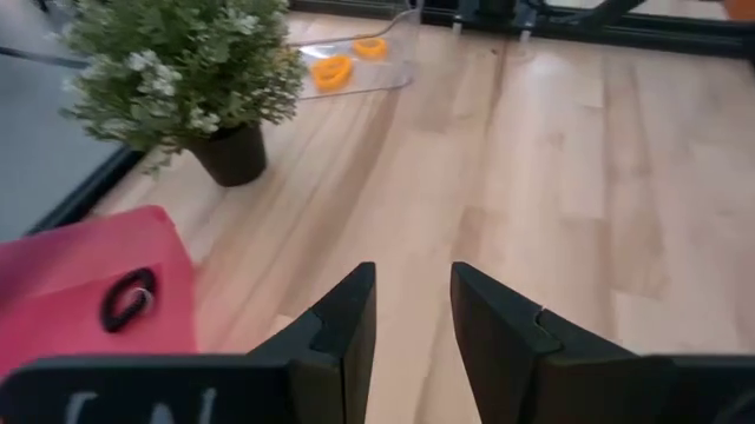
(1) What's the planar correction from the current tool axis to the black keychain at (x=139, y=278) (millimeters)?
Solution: 236 millimeters to the left, 120 millimeters down
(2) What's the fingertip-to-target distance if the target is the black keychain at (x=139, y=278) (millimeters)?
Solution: 341 millimeters
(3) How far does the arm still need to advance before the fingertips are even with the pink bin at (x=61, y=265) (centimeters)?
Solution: 20.5 centimeters
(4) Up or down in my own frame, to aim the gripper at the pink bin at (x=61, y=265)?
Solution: down
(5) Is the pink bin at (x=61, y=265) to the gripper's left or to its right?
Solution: left
